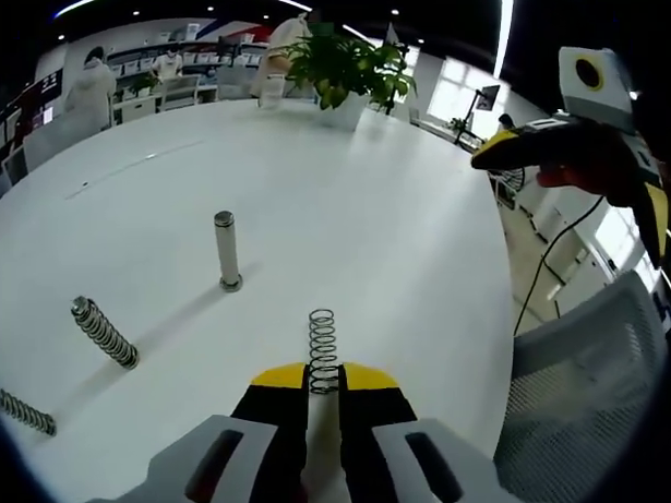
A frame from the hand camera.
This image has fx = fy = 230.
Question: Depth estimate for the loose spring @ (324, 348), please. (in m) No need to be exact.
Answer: 0.13 m

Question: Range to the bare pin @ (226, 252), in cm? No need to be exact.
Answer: 13 cm

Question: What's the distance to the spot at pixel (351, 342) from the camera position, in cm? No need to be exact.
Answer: 14 cm

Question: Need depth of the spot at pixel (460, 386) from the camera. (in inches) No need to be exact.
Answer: 5 in

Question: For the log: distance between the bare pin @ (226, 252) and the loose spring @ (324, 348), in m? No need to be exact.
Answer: 0.08 m

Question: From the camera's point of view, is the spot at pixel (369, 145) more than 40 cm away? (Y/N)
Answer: Y

